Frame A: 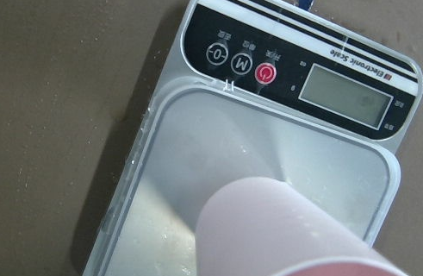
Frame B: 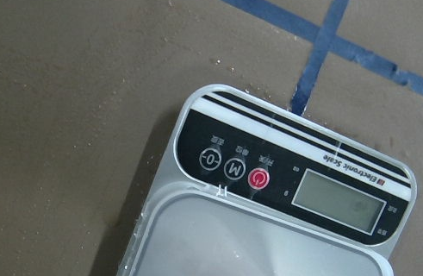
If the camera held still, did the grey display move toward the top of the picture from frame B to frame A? yes
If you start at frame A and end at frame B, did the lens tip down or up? up
